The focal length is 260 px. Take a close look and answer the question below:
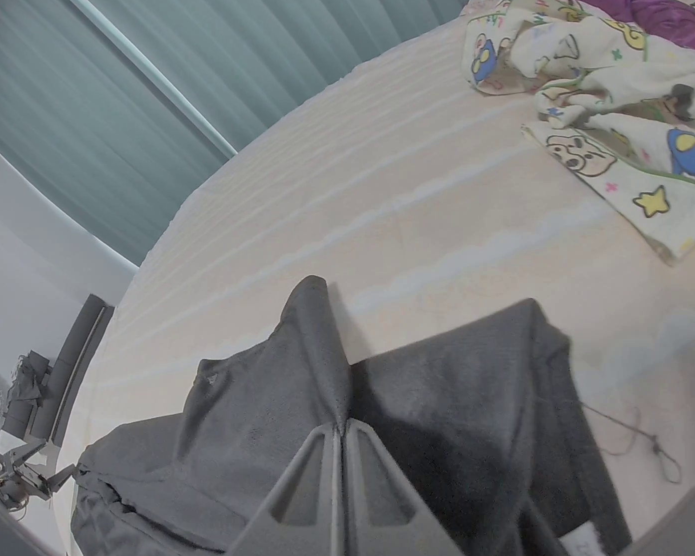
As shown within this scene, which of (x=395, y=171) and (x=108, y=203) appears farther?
(x=108, y=203)

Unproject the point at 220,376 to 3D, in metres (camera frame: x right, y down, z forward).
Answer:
(-0.094, 0.073, 0.171)

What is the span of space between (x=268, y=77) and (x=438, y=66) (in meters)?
1.080

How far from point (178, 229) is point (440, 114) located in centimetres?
87.9

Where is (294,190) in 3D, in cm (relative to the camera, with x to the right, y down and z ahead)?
(-7.1, -12.0, 33.9)

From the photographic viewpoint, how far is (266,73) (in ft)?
3.428

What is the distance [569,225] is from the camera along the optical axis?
0.111 meters

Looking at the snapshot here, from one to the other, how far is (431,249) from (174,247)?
73.2 cm

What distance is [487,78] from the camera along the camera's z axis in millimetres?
201

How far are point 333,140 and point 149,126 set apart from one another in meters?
1.531

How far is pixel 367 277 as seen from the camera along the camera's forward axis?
0.169 metres

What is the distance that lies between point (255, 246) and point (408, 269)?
8.31 inches

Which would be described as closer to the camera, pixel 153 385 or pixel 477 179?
pixel 477 179

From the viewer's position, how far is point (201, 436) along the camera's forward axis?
0.148 meters

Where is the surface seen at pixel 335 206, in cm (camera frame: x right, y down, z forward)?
(-1.1, -6.9, 24.7)

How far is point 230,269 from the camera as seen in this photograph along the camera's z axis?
30.3 centimetres

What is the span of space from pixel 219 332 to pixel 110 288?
2400 mm

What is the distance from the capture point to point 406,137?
258mm

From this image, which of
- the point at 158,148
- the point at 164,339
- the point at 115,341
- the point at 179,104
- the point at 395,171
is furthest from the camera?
the point at 158,148

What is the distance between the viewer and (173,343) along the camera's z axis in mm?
286

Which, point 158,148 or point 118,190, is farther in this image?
point 118,190

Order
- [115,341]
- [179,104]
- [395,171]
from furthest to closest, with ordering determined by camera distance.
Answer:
1. [179,104]
2. [115,341]
3. [395,171]

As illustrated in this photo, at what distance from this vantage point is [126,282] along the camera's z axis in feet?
6.060
